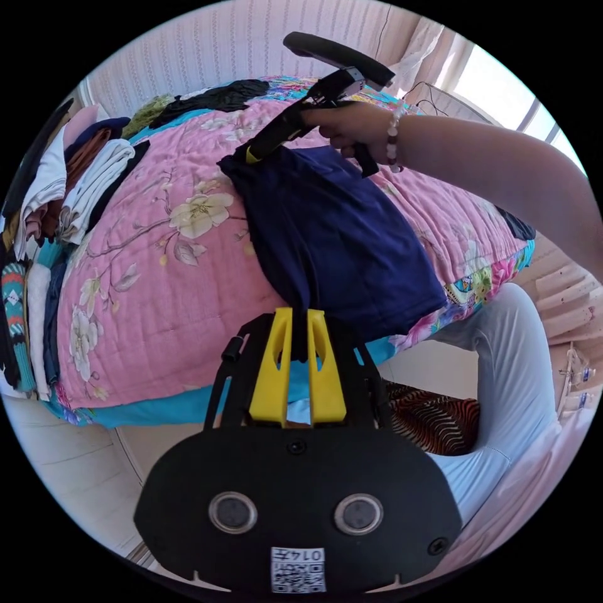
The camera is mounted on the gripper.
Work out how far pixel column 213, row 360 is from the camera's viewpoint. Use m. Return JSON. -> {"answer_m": 0.189}
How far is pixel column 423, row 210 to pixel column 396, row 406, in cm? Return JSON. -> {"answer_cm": 48.8}
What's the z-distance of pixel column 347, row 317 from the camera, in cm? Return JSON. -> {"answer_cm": 19.7}
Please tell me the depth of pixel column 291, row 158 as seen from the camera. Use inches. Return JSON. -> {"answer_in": 9.1}
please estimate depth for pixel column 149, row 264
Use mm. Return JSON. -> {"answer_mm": 195}
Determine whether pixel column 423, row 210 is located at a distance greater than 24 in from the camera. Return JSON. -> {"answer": false}
